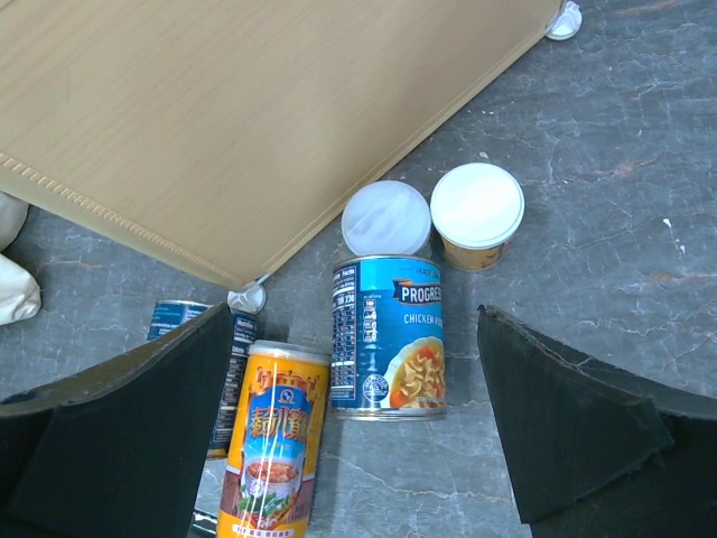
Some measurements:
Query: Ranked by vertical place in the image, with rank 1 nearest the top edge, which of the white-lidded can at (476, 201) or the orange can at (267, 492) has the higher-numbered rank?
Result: The orange can.
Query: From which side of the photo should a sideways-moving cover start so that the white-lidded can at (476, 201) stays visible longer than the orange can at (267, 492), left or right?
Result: Left.
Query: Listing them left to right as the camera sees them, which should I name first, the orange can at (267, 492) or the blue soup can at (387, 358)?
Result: The orange can.
